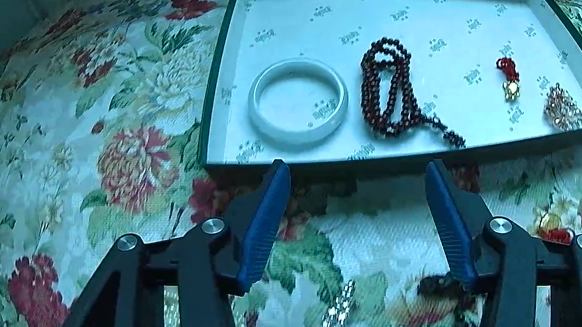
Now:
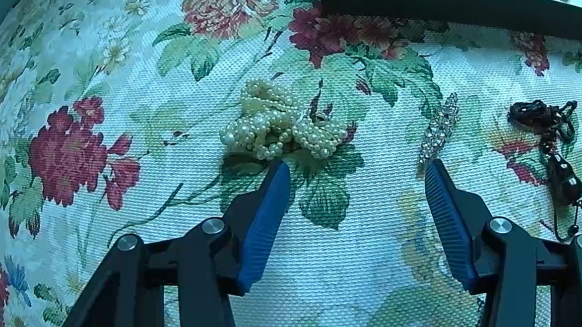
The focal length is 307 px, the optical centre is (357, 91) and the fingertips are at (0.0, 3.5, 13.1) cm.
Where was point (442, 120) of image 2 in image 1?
[342, 304]
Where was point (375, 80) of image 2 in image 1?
[273, 266]
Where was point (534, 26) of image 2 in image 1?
[466, 160]
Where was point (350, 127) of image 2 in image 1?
[252, 314]
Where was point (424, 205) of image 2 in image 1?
out of view
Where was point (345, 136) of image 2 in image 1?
[248, 323]
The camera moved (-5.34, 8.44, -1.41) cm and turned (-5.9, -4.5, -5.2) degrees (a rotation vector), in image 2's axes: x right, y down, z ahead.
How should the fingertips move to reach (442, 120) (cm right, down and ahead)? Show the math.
Match in image 1: (342, 304)
Lens distortion: too large to triangulate
Depth ≈ 15.2 cm
Right of the camera = (x − centre x) × depth ÷ focal length = (442 − 357) × 15.2 ÷ 307 = 4.2 cm
Down from the camera = (y − centre y) × depth ÷ focal length = (120 − 91) × 15.2 ÷ 307 = 1.4 cm
From the fingertips = (right, down, depth) − fingertips = (4.2, 1.4, 15.2) − (0.0, 3.5, 13.1) = (4.2, -2.1, 2.1) cm
Between the fingers? no
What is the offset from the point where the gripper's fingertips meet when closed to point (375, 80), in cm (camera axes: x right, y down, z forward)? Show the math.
Match in image 1: (273, 266)
Lens distortion: too large to triangulate
Depth ≈ 17.3 cm
Right of the camera = (x − centre x) × depth ÷ focal length = (375 − 357) × 17.3 ÷ 307 = 1.0 cm
Down from the camera = (y − centre y) × depth ÷ focal length = (80 − 91) × 17.3 ÷ 307 = -0.6 cm
From the fingertips = (right, down, depth) − fingertips = (1.0, -0.6, 17.3) − (0.0, 3.5, 13.1) = (1.0, -4.1, 4.2) cm
Between the fingers? no
